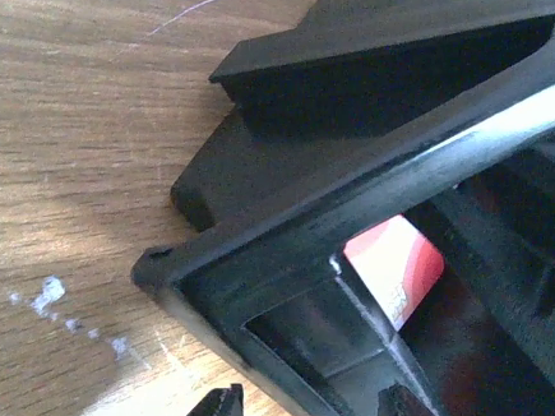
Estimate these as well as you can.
**depth from camera for the spot at pixel (72, 64)
Answer in a sentence.**
The range from the camera to the spot at pixel (72, 64) is 9.2 cm.

**Could you figure out which of the spot at pixel (421, 124) and the spot at pixel (347, 366) is farther away? Answer in a sentence.**
Between the spot at pixel (347, 366) and the spot at pixel (421, 124), the one that lies farther from the camera is the spot at pixel (347, 366).

**Which one is farther, camera-wise: the spot at pixel (415, 61) or the spot at pixel (262, 49)? Answer in a sentence.**
In this photo, of the spot at pixel (415, 61) and the spot at pixel (262, 49), the more distant one is the spot at pixel (262, 49).

**Tell me which of the spot at pixel (428, 254) and the spot at pixel (135, 12) is more distant from the lens. Answer in a sentence.**
Given the spot at pixel (428, 254) and the spot at pixel (135, 12), the farther one from the lens is the spot at pixel (428, 254).

**Estimate the true distance between the spot at pixel (415, 61) and the spot at pixel (262, 49). Answer in a sentence.**
The spot at pixel (415, 61) and the spot at pixel (262, 49) are 3.8 cm apart.

